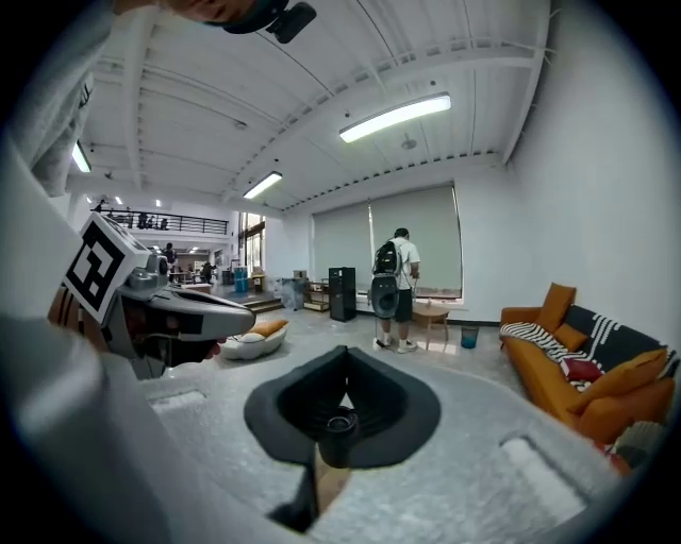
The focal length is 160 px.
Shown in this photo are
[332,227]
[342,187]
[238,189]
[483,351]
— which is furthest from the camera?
[332,227]

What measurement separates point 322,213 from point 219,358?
3865 mm

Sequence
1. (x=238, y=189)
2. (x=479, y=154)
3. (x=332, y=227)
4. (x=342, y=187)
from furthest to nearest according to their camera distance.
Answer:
(x=332, y=227) > (x=342, y=187) > (x=238, y=189) > (x=479, y=154)

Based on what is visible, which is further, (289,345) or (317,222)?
(317,222)

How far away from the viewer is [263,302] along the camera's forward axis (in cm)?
393.6

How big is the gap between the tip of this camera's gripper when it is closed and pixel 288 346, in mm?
2309

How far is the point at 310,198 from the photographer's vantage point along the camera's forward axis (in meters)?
4.02

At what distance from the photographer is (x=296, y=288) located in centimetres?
393.9

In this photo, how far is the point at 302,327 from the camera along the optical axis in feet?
8.98

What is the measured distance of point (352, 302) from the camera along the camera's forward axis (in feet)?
10.55

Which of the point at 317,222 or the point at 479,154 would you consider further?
the point at 317,222

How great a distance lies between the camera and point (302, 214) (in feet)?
14.23

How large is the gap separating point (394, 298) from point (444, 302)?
5.367ft

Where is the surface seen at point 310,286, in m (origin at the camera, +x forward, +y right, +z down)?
(4.228, -0.953, 0.492)

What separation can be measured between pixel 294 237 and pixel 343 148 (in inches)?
117.23

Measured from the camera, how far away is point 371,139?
1.98m

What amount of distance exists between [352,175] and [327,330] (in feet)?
9.93

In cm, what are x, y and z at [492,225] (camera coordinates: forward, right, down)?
(206.1, 240.5, -69.7)

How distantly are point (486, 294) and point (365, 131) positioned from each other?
115.80 inches

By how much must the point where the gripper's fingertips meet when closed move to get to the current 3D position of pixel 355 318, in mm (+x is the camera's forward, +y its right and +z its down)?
(3123, 217, 986)

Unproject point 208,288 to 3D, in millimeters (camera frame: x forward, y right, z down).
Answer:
(2959, -3099, 461)

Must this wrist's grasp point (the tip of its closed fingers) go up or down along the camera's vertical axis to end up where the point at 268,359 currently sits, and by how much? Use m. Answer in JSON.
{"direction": "down", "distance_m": 1.039}

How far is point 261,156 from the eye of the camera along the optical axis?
2.01 metres

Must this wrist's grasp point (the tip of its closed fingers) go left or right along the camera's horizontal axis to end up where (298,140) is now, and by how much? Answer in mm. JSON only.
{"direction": "left", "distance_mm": 670}

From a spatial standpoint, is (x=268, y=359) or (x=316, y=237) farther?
(x=316, y=237)

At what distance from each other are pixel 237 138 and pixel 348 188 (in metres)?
2.38

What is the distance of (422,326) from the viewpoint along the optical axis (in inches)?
98.90
